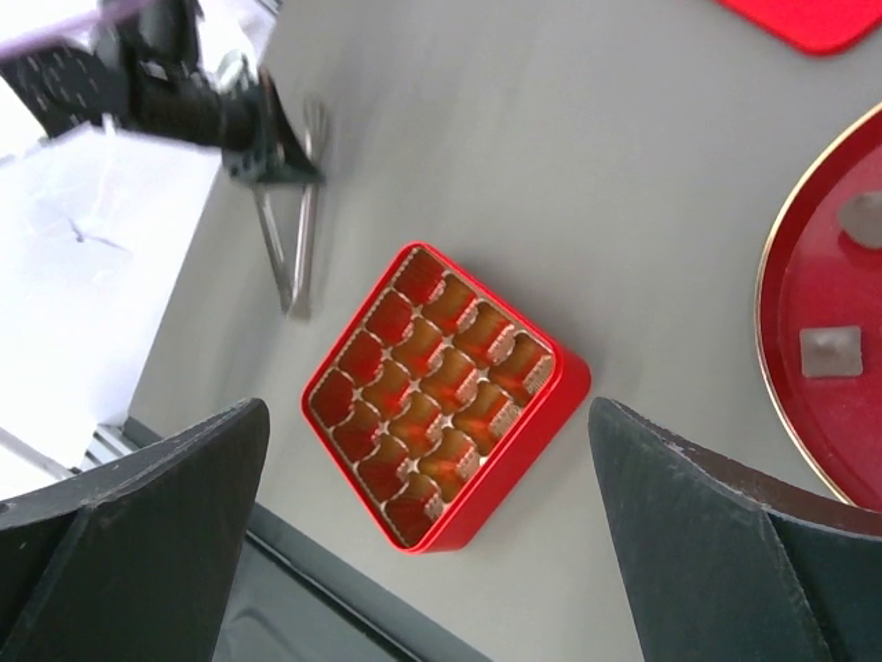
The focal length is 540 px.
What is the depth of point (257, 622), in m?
0.510
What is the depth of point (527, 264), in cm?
44.7
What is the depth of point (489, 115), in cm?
51.6
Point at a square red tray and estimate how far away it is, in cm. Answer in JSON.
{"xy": [438, 393], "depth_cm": 42.0}
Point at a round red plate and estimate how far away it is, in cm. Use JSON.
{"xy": [819, 279], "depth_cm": 31.9}
